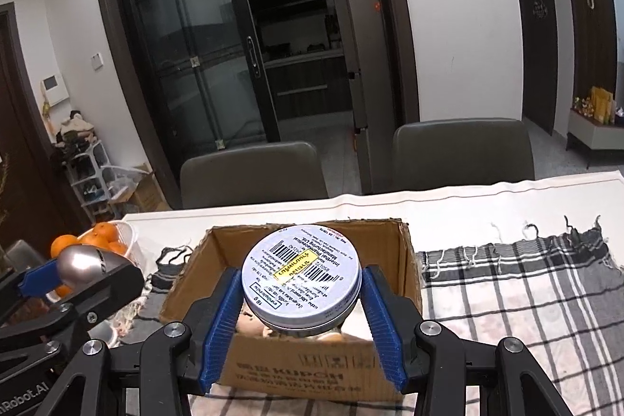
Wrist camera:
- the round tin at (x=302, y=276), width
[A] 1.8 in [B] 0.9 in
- A
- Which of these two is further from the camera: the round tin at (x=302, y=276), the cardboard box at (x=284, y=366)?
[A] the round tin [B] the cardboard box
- B
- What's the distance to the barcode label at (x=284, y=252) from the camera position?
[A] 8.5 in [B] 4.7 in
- B
